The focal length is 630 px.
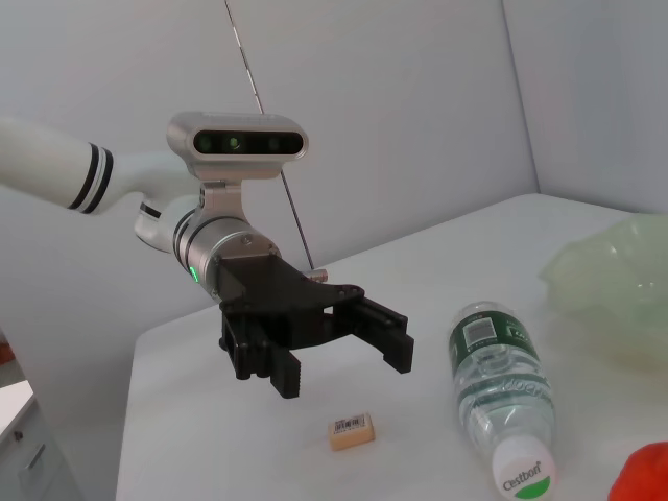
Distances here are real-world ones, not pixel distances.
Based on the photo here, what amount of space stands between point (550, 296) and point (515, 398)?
0.592 ft

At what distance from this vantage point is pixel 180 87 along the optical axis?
2.638ft

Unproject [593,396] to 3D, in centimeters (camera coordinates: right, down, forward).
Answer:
(17.2, 9.8, 43.5)

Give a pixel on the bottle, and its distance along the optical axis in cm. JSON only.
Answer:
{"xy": [500, 381], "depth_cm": 38.3}

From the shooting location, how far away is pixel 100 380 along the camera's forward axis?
2.780ft

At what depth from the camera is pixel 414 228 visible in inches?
36.70

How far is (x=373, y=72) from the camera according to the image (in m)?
0.86

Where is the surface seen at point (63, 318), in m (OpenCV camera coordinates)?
(-0.356, 0.086, 0.818)

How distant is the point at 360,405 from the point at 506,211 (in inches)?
18.69

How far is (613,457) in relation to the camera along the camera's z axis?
1.224 ft

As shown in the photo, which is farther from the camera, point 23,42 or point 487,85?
point 487,85

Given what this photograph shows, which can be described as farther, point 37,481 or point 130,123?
point 37,481

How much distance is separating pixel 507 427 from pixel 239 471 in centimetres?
21.2

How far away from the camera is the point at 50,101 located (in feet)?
2.51

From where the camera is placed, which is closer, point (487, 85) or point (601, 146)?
point (601, 146)

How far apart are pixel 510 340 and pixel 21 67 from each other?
0.65 m

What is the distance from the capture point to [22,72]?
0.75 meters

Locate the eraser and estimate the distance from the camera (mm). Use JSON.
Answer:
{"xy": [352, 430], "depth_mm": 452}

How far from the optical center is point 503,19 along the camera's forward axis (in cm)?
87.9
